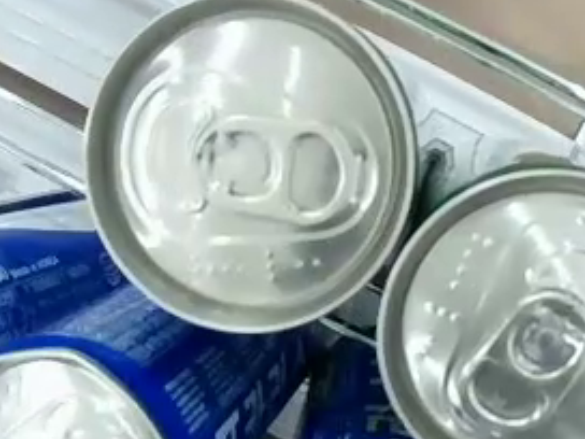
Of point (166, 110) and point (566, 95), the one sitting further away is point (566, 95).
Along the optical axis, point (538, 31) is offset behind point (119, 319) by 9.0 cm.
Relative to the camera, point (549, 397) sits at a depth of 11.2 cm.
